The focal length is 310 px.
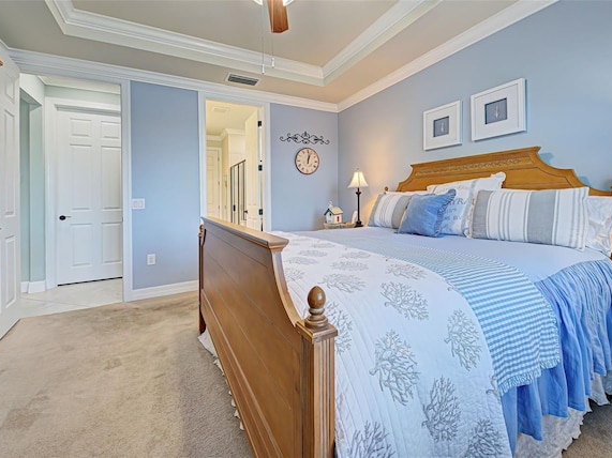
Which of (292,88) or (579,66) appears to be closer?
(579,66)

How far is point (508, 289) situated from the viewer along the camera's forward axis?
110 cm

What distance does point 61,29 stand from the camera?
2631mm

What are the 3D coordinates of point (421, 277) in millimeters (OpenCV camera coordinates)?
(398, 167, 1032)

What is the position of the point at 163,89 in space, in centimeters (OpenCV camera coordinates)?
(-164, -162, 360)

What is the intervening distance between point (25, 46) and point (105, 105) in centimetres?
143

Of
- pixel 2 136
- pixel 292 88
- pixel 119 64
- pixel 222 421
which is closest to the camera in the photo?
pixel 222 421

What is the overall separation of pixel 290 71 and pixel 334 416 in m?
3.68

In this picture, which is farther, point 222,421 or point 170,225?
point 170,225

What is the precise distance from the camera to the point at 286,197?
4365mm

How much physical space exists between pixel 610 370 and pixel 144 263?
398cm

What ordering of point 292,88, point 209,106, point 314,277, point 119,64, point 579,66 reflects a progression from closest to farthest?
point 314,277
point 579,66
point 119,64
point 292,88
point 209,106

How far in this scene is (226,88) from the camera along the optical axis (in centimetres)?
386

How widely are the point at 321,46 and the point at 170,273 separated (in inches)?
121

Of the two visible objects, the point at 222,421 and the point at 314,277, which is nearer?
the point at 314,277

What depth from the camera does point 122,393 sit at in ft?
5.77

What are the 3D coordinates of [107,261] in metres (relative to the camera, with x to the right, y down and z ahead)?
(-2.84, 0.47, 4.51)

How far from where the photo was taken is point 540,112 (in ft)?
7.08

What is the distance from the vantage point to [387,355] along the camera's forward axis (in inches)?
31.2

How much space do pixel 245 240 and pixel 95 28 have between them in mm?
2922

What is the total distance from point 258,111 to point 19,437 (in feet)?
12.6

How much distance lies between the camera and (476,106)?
2577 mm

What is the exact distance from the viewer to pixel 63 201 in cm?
419
